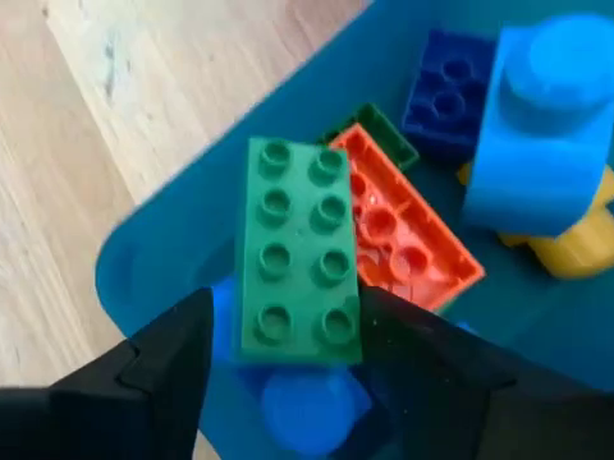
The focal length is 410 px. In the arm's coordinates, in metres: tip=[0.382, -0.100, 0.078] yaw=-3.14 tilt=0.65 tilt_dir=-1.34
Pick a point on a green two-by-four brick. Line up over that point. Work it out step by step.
Green two-by-four brick: at (299, 249)
Going straight down, the gripper lands at: (286, 302)
Error right in the picture ≈ 0.004 m
Error up in the picture ≈ 0.014 m
Picture right, in the arm's axes = (cos(yaw), sin(yaw)) = (cos(-3.14), sin(-3.14)) = (-1.000, -0.002)
Picture up, in the arm's axes = (-sin(yaw), cos(yaw)) = (0.002, -1.000)
Move = error right × picture right + error up × picture up = 0.004 × (-1.000, -0.002) + 0.014 × (0.002, -1.000) = (-0.004, -0.014) m
Target = tip + move = (0.382, -0.100) + (-0.004, -0.014) = (0.378, -0.114) m
Distance to move = √((-0.004)² + (-0.014)²) = 0.015 m
Lined up to begin with (within 0.02 m)? 0.015 < 0.02, so yes
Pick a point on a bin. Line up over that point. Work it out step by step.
Bin: at (154, 257)
Going straight down, the gripper lands at: (286, 302)
Error right in the picture ≈ -0.047 m
Error up in the picture ≈ 0.018 m
Picture right, in the arm's axes = (cos(yaw), sin(yaw)) = (cos(-3.14), sin(-3.14)) = (-1.000, -0.002)
Picture up, in the arm's axes = (-sin(yaw), cos(yaw)) = (0.002, -1.000)
Move = error right × picture right + error up × picture up = -0.047 × (-1.000, -0.002) + 0.018 × (0.002, -1.000) = (0.047, -0.018) m
Target = tip + move = (0.382, -0.100) + (0.047, -0.018) = (0.429, -0.118) m
Distance to move = √(0.047² + (-0.018)²) = 0.050 m
Lined up to begin with (within 0.02 m)? 0.050 ≥ 0.02, so no
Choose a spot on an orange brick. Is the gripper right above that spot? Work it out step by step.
Orange brick: at (406, 237)
Going straight down, the gripper lands at: (286, 302)
Error right in the picture ≈ 0.038 m
Error up in the picture ≈ 0.023 m
Picture right, in the arm's axes = (cos(yaw), sin(yaw)) = (cos(-3.14), sin(-3.14)) = (-1.000, -0.002)
Picture up, in the arm's axes = (-sin(yaw), cos(yaw)) = (0.002, -1.000)
Move = error right × picture right + error up × picture up = 0.038 × (-1.000, -0.002) + 0.023 × (0.002, -1.000) = (-0.038, -0.023) m
Target = tip + move = (0.382, -0.100) + (-0.038, -0.023) = (0.344, -0.123) m
Distance to move = √((-0.038)² + (-0.023)²) = 0.044 m
Lined up (within 0.02 m)? 0.044 ≥ 0.02, so no
